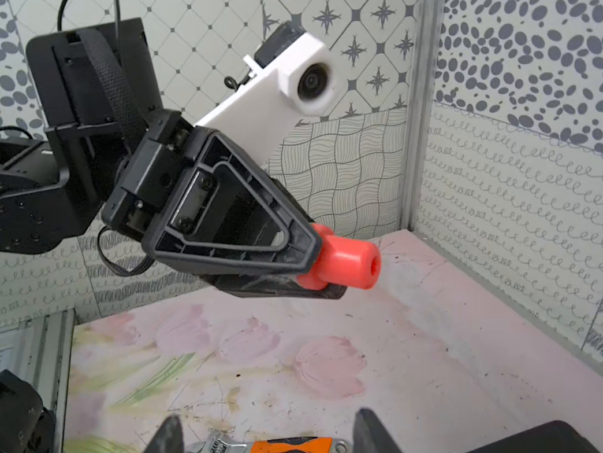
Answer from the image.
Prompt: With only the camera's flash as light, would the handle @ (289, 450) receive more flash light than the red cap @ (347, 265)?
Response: no

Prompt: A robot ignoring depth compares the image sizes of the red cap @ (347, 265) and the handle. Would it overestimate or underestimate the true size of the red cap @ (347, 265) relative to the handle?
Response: overestimate

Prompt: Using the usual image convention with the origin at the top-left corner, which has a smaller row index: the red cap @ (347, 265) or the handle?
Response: the red cap

